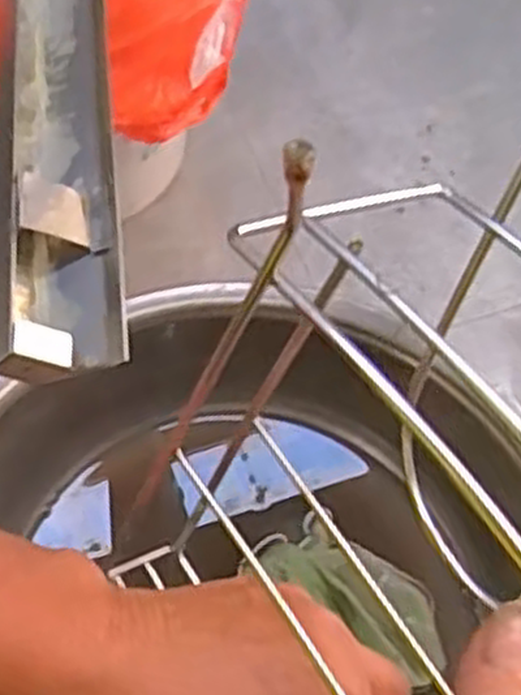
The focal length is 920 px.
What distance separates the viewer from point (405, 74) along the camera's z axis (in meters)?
0.813

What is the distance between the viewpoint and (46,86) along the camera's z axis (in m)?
0.447

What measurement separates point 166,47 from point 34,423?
245 mm

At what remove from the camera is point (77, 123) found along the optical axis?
43.1cm

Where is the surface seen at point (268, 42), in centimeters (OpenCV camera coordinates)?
(0.7, -27.1, 81.0)

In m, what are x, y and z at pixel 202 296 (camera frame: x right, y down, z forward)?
(-0.038, -0.033, 0.581)

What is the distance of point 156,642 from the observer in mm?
282

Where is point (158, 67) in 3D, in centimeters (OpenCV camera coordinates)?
(-6.1, -16.7, 53.8)

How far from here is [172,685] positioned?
0.896 ft

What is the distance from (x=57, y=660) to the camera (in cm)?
26.6

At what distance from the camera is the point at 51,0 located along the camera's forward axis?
0.481 meters

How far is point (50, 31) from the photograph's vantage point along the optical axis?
465mm

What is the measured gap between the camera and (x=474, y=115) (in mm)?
796
